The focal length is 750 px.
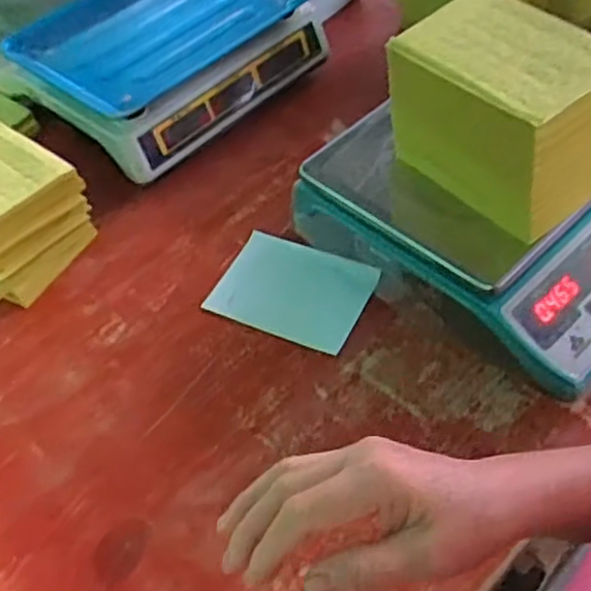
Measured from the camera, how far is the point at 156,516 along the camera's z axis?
0.613 meters

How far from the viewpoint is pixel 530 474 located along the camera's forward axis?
0.395 metres

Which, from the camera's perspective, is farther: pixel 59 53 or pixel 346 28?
pixel 346 28

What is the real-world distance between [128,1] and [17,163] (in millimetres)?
331

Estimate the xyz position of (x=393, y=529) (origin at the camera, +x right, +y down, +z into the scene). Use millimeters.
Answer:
(48, 115, 367)

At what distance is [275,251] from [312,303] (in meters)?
0.075

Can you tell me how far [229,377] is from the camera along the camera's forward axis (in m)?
0.685

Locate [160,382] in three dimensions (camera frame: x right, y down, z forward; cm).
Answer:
(-12.4, 8.0, 69.0)

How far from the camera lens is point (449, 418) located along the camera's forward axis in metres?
0.631

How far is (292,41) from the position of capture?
3.022 feet

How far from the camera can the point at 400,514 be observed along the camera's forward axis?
1.195 feet

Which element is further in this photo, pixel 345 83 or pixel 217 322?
pixel 345 83

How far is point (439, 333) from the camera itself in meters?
0.687

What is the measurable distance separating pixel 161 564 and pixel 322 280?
304 mm

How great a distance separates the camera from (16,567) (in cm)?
59.8

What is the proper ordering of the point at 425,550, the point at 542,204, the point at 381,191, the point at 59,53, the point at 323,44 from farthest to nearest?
the point at 323,44, the point at 59,53, the point at 381,191, the point at 542,204, the point at 425,550

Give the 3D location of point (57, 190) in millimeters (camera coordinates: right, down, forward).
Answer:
(-236, -104, 744)

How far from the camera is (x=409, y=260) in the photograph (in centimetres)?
64.0

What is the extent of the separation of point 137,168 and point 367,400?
378mm

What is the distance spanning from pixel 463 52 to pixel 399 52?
2.09 inches

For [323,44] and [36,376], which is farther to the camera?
[323,44]

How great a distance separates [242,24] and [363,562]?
713mm

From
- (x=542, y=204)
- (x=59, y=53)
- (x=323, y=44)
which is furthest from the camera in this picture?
(x=323, y=44)
